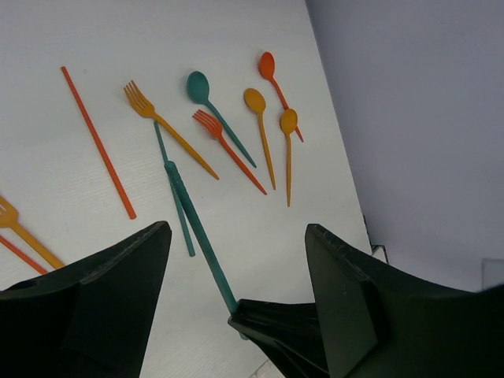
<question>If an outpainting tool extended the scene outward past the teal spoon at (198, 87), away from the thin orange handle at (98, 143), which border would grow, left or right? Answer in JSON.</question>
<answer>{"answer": "right"}</answer>
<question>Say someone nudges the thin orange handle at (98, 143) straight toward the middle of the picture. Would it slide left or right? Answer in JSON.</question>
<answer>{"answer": "right"}</answer>
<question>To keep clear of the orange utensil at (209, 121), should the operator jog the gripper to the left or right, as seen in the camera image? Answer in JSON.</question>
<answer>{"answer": "right"}</answer>
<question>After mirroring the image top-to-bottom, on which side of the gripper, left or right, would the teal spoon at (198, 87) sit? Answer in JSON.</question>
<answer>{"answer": "left"}</answer>
